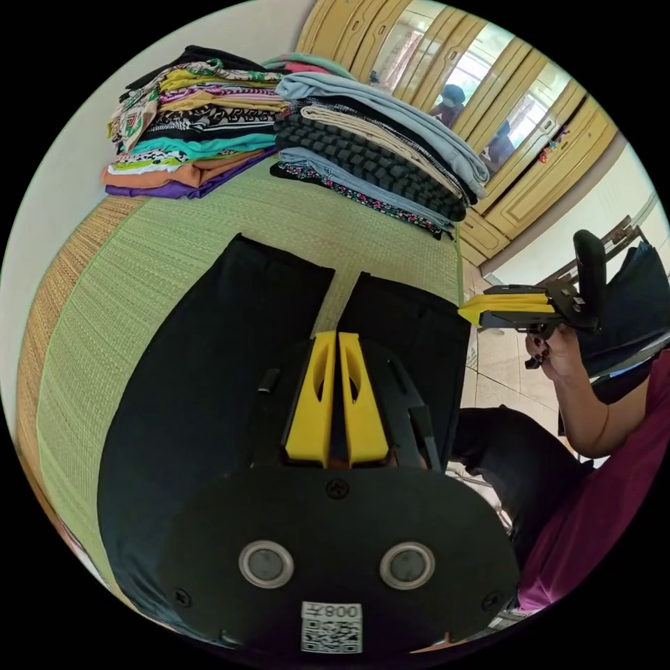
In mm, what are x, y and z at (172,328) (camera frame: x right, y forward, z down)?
(-250, 233, -21)

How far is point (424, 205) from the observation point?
0.369 m

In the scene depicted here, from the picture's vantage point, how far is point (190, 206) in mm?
305

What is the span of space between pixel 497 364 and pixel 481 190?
1599 mm

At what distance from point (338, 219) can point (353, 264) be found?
0.132 m

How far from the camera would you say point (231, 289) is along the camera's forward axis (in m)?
0.274

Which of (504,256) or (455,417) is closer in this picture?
(455,417)

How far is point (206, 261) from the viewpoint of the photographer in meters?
0.281

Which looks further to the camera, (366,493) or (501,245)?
(501,245)

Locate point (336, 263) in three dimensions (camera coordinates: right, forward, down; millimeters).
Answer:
(-4, 339, -142)

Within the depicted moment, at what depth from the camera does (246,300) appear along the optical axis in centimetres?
27.5

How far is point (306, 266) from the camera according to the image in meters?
0.320

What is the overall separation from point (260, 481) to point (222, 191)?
558 millimetres

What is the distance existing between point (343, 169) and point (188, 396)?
1.716ft

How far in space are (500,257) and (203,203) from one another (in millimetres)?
2326

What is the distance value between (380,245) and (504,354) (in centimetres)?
185.3

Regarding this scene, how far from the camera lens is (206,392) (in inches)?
8.76

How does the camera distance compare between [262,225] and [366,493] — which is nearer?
[366,493]

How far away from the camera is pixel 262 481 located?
4.8 cm

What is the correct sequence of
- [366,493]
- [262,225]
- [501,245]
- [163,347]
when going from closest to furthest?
[366,493] < [163,347] < [262,225] < [501,245]

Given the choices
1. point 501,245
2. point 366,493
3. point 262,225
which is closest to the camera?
point 366,493

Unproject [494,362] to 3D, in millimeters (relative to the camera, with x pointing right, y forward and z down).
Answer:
(1350, 1375, 177)

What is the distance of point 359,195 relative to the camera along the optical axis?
397 mm
